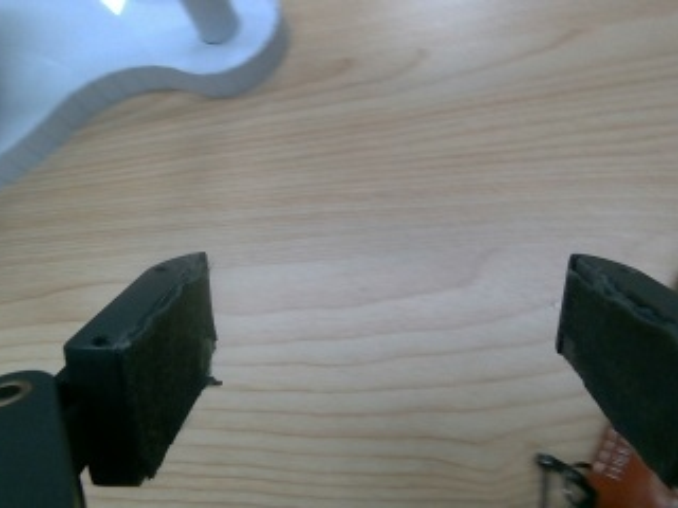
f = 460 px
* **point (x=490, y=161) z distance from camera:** 18.0 cm
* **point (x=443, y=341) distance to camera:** 16.0 cm
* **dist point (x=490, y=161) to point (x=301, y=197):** 7.6 cm
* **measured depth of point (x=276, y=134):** 20.0 cm
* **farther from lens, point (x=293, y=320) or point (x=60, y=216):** point (x=60, y=216)
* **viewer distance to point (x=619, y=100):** 17.9 cm
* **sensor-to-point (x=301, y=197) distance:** 18.8 cm
